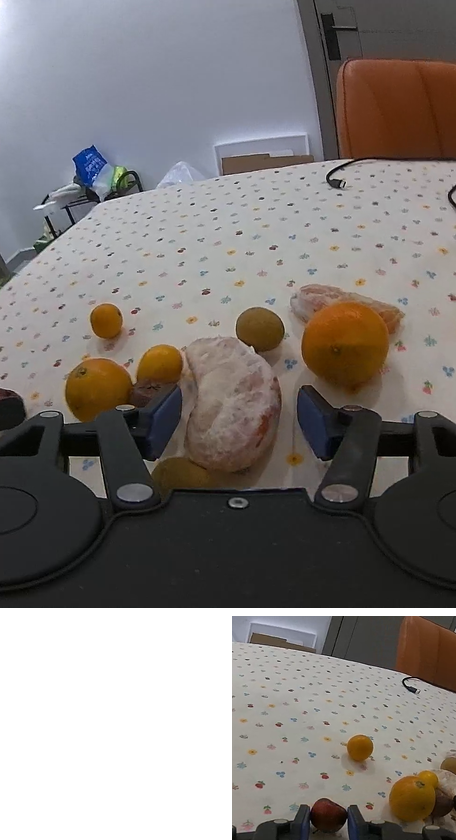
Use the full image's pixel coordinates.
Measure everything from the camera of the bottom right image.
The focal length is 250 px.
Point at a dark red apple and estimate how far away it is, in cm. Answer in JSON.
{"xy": [329, 815], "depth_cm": 14.8}
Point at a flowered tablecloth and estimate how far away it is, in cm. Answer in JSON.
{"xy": [252, 729], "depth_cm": 23.8}
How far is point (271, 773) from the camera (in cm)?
19.9
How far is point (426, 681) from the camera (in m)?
0.56
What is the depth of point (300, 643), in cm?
155.4
